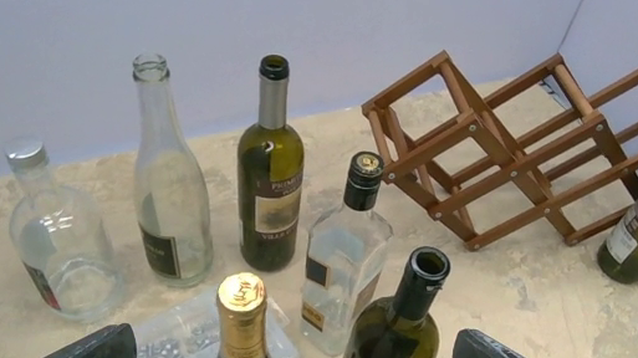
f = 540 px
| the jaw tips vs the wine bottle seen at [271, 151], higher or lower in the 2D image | lower |
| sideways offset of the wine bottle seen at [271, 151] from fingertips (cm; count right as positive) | -4.4 |
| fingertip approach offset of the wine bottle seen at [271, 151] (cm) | 36.8 |
